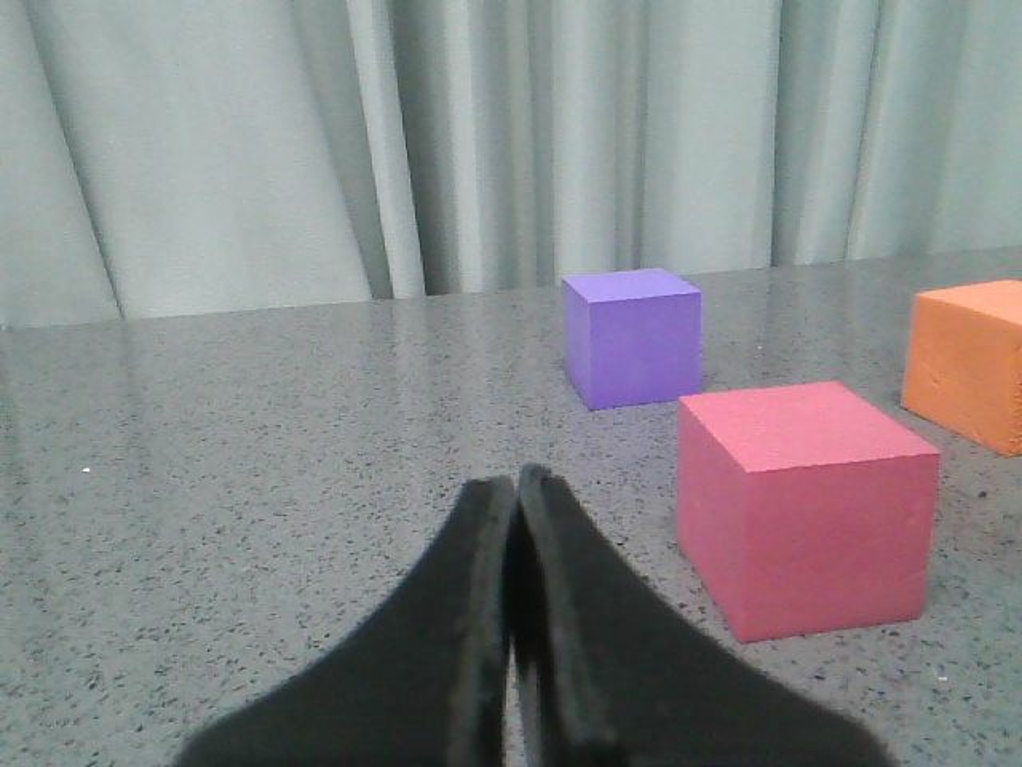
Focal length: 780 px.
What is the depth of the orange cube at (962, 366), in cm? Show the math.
Real size ≈ 6.9 cm
Edges: (962, 286), (962, 433)
Apparent size = 433 - 286 = 147 px
Distance = focal length * real size / apparent size = 780 * 6.9 / 147 = 36.6 cm
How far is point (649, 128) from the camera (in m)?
0.669
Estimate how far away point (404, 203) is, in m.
0.632
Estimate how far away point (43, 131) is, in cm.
57.1
